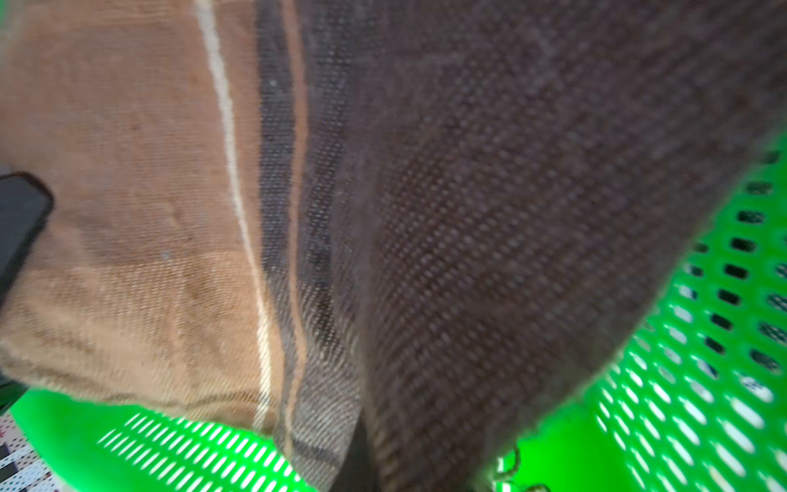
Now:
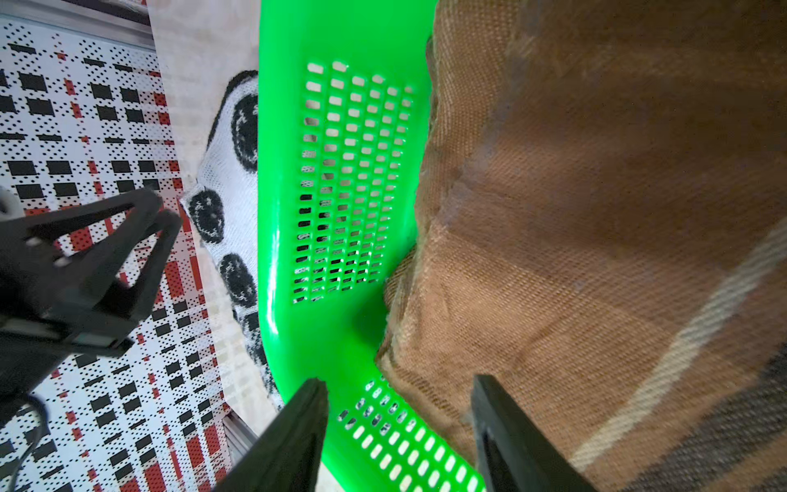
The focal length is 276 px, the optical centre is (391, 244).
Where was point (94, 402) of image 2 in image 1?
out of view
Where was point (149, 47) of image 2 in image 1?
out of view
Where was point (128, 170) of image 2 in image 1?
out of view
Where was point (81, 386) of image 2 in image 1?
out of view
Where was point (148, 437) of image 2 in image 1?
out of view
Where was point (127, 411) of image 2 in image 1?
out of view
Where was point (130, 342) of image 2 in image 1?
out of view
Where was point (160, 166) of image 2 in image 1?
out of view
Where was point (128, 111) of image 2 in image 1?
out of view
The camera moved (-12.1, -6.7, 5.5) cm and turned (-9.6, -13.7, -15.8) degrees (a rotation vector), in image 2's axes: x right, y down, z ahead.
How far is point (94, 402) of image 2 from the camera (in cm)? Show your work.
Same point in image 1: out of view, so can't triangulate
Estimated depth ≈ 47.1 cm
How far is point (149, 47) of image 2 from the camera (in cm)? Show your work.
Same point in image 1: out of view, so can't triangulate
Estimated depth ≈ 48.6 cm
